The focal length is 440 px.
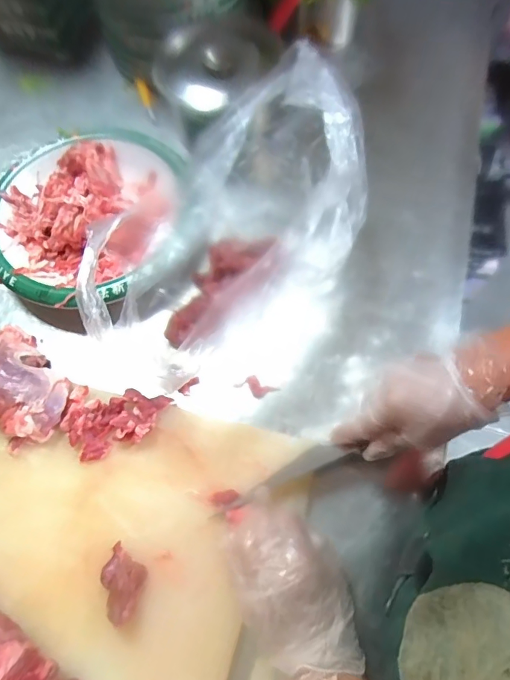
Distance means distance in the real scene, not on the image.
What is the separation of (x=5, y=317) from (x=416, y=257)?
50.7cm

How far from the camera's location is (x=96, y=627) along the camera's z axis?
384 mm

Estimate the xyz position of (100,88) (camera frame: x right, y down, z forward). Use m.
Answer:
(-0.262, -0.427, 0.757)

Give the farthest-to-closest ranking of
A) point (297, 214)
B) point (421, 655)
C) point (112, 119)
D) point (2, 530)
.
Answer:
point (112, 119), point (297, 214), point (2, 530), point (421, 655)

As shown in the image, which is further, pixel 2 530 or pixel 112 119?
pixel 112 119

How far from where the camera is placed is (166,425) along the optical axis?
0.45 m

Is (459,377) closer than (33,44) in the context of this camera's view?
Yes

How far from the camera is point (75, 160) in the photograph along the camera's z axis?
592 millimetres

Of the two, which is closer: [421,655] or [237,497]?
[421,655]

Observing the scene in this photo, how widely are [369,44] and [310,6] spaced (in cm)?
36.3

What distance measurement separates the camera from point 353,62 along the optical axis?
0.87 meters

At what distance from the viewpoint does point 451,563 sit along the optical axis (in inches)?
8.93

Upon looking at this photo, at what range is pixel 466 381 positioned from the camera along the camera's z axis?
13.26 inches

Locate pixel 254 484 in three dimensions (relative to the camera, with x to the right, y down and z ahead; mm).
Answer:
(0, 135, 417)

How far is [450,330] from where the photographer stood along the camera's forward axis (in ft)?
1.61

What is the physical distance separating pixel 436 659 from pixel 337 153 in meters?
0.36

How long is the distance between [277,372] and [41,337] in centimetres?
28.0

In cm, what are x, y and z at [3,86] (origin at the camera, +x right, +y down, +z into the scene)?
(-43.9, -44.3, 77.7)

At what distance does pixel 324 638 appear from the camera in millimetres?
321

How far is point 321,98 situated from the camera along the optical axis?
0.42 meters

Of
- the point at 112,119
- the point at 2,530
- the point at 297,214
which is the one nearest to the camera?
the point at 2,530

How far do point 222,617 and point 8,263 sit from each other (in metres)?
0.44

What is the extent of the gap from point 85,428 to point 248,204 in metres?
0.33
